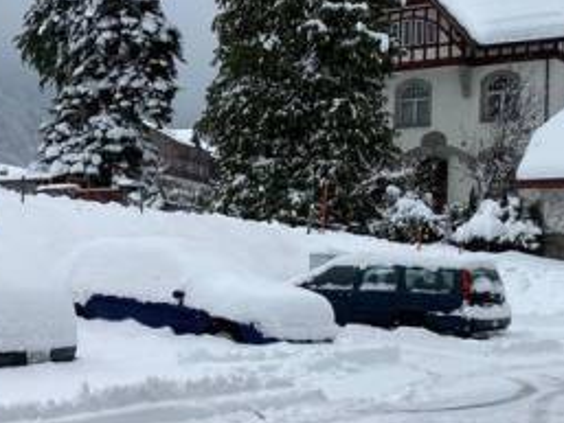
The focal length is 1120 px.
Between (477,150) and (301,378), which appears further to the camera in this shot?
(477,150)

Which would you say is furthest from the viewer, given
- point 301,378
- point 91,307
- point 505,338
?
point 505,338

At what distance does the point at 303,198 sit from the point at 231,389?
21.6 meters

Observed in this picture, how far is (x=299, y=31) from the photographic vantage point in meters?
33.1

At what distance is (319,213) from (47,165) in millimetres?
8142

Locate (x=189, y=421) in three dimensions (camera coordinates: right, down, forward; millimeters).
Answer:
(-826, 1869, 10076)

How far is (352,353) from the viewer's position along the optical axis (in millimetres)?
14685

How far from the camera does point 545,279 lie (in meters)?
33.5

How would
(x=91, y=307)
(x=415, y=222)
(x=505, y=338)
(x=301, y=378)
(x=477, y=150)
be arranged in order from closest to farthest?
(x=301, y=378)
(x=91, y=307)
(x=505, y=338)
(x=415, y=222)
(x=477, y=150)

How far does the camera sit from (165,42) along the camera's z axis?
29.9 metres

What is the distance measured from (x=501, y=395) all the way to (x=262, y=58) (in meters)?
21.6

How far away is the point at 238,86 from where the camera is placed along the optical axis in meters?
34.1

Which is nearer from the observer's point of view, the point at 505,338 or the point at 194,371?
the point at 194,371

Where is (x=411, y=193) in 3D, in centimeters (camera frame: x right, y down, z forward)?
(457, -66, 4159)

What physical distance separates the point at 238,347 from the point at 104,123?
610 inches

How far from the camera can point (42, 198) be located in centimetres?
2611

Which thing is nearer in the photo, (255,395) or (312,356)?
(255,395)

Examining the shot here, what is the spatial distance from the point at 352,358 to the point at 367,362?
279 millimetres

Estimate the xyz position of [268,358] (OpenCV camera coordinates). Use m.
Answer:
(-0.18, 1.75, 13.66)

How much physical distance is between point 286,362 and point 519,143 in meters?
38.4

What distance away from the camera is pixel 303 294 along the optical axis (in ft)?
52.3

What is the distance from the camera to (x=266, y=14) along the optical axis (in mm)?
33777

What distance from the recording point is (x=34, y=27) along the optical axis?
30635 mm
